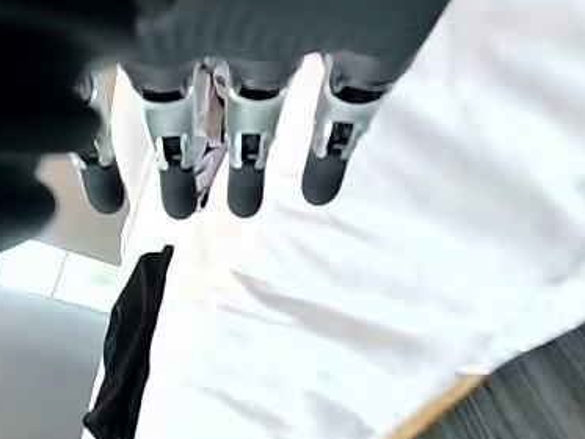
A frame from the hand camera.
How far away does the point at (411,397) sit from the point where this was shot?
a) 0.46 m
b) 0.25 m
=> a)
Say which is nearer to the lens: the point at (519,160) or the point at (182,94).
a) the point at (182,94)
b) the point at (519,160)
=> a)
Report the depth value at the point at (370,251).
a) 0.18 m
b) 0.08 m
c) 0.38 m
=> c)
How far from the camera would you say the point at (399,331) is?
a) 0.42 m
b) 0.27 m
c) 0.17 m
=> a)
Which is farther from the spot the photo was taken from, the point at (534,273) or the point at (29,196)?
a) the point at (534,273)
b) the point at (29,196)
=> a)
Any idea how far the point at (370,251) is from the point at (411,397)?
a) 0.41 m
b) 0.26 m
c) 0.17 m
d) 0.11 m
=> c)
